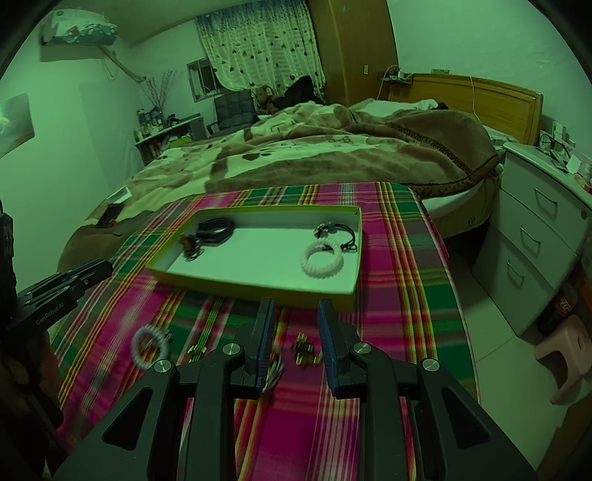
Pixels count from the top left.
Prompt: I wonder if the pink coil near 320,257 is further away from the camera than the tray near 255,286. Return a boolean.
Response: true

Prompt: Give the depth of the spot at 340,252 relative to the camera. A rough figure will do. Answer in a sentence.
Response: The distance from the camera to the spot at 340,252 is 27 cm.

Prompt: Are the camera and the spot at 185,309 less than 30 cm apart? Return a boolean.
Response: true

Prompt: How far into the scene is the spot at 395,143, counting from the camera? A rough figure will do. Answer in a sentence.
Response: The spot at 395,143 sits 80 cm from the camera.

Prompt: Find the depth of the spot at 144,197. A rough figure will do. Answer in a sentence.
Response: The spot at 144,197 lies at roughly 74 cm from the camera.

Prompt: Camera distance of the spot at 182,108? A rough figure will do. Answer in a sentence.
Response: The camera's distance to the spot at 182,108 comes out to 214 cm.

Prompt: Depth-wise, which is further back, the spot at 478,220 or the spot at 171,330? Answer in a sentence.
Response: Measured from the camera, the farther of the spot at 478,220 and the spot at 171,330 is the spot at 478,220.

